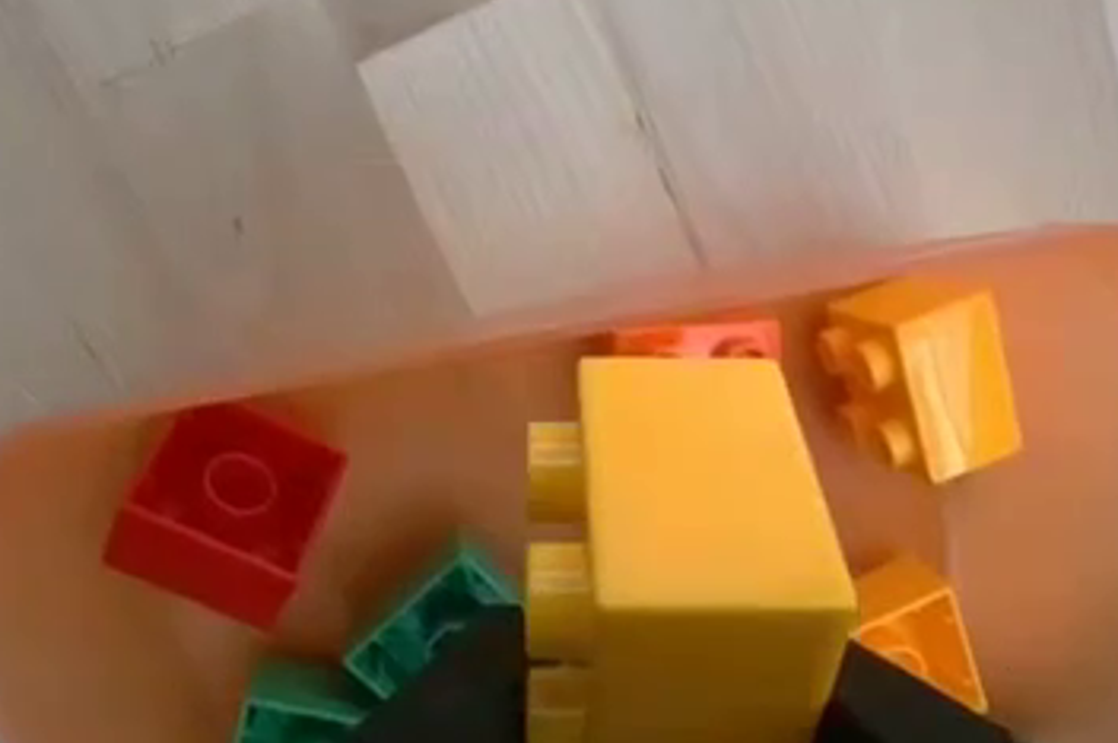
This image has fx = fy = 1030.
Input: Would a gripper entering from the right border of the photo reach the yellow brick at (913, 347) sooner than one entering from the left border?
(A) no
(B) yes
Output: (B)
Input: The yellow brick at (913, 347) sits toward which compass direction, west or east, if this photo was taken with the camera level and looking south?
(A) east
(B) west
Output: (B)
